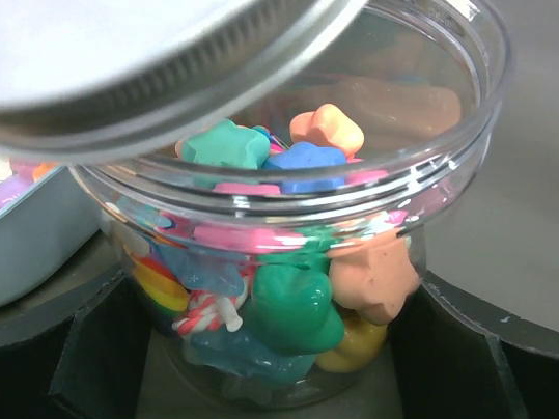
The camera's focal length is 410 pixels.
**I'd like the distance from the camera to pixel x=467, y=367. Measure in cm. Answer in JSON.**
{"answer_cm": 8.1}

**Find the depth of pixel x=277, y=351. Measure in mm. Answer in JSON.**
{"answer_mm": 88}

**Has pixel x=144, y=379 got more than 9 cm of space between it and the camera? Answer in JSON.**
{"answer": true}

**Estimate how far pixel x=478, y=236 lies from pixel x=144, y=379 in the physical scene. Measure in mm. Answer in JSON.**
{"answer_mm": 127}

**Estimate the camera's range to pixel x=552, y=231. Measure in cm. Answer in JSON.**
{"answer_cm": 15.6}

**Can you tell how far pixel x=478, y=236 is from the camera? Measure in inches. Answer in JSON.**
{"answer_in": 6.1}

